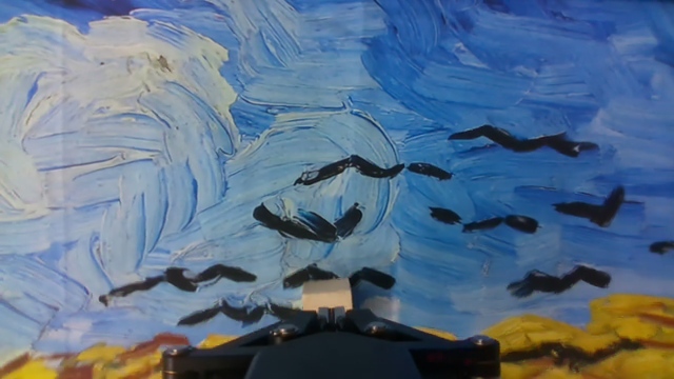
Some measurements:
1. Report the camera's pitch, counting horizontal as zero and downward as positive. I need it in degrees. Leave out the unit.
86
